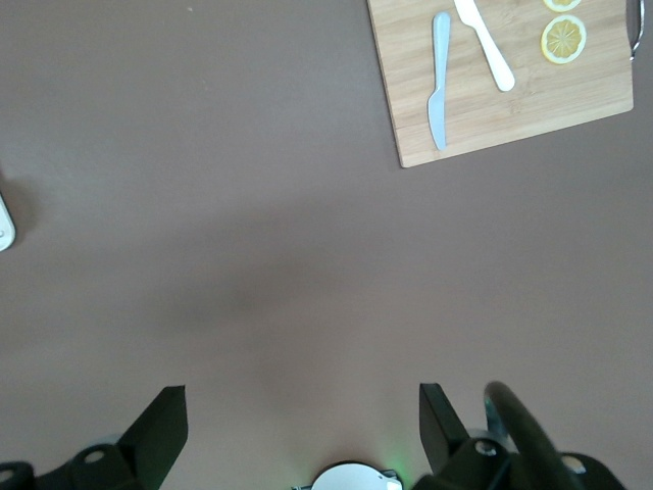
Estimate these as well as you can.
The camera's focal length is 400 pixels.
Is distance camera to the spot at (x=423, y=395) smaller than 3 in? (yes/no)
No
Less than 13 in from the camera: is that where the spot at (x=569, y=168) is? (yes/no)
No
Camera distance of the spot at (x=214, y=135), in inches? No need to be exact.
22 in
Is the distance from the camera to the spot at (x=392, y=103) greater than the distance to the spot at (x=537, y=387)? (yes/no)
No
What's the distance from my viewpoint to the spot at (x=280, y=22), in inches? No need to be exact.
20 in
In this picture, how far from the camera is the spot at (x=224, y=266), in inches? No need to be exact.
24 in
